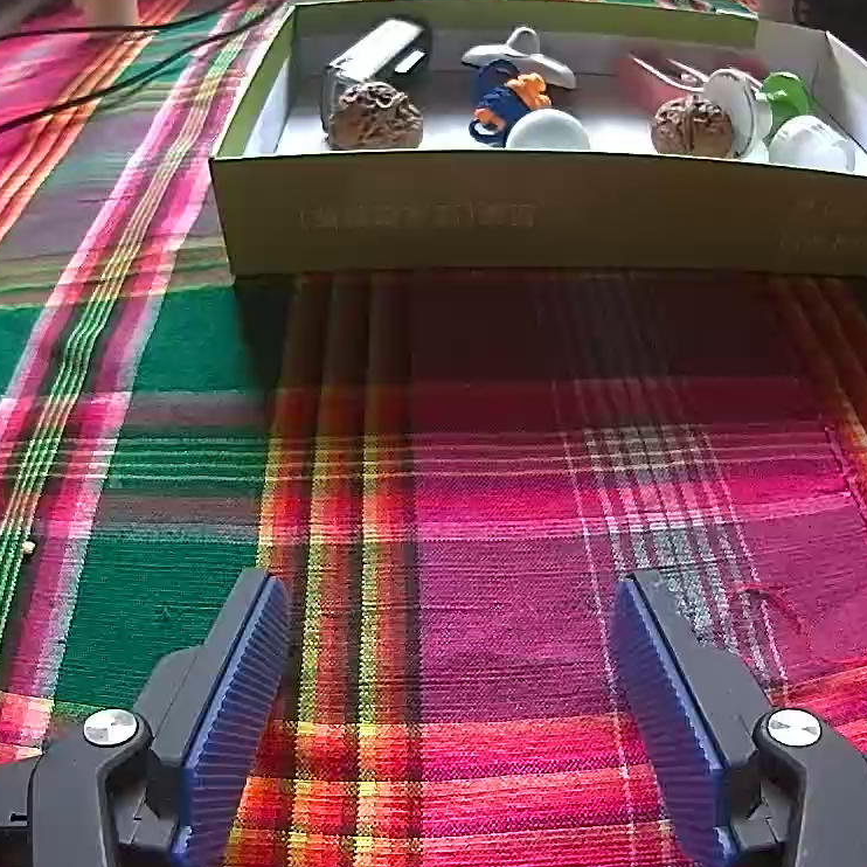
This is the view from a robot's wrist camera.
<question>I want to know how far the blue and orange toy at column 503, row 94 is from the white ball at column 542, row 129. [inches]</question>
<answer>roughly 1.5 inches</answer>
